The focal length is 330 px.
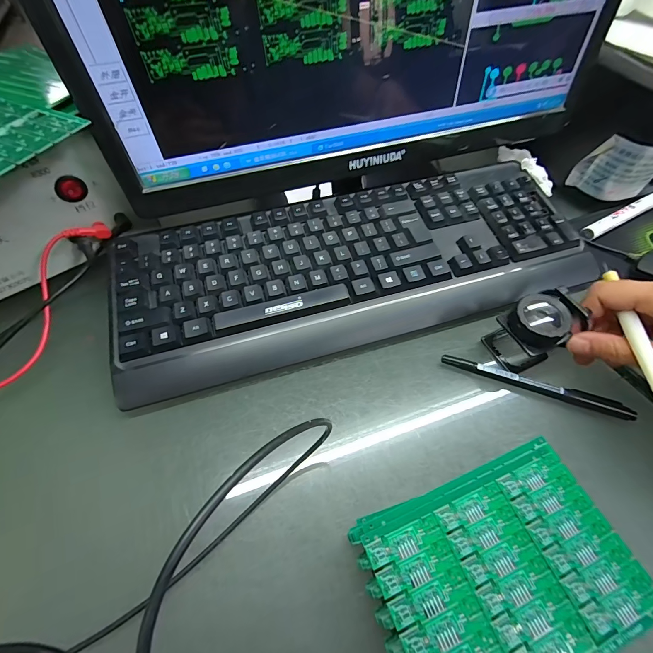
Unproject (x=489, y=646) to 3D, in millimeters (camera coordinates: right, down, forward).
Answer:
(78, 154, 159)

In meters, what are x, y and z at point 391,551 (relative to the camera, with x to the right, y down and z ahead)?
(0.035, 0.122, 0.179)

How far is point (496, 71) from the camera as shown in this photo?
0.29 metres

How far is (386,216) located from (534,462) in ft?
0.77

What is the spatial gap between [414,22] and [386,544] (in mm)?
356

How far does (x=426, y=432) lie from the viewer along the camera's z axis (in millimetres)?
248

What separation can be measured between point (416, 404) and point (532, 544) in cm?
10.7

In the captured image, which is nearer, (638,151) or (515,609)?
(515,609)

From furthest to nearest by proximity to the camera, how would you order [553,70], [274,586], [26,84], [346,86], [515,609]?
[346,86] → [553,70] → [26,84] → [274,586] → [515,609]

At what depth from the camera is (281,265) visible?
0.959 feet

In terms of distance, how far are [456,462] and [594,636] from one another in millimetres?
100

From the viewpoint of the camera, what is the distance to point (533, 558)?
0.18m

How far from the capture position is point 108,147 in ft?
0.80

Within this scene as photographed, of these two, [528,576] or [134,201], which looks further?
[134,201]

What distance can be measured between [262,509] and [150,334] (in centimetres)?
15.4

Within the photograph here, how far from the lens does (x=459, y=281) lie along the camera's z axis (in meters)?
0.30

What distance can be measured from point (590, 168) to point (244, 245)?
38.5cm

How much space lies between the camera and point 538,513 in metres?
0.19

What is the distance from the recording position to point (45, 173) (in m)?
0.26

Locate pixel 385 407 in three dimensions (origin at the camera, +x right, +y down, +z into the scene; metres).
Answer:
(0.047, 0.064, 0.261)

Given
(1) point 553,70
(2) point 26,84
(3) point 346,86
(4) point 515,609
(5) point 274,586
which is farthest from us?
(3) point 346,86

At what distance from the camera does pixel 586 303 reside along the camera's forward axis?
0.817ft

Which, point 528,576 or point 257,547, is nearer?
point 528,576
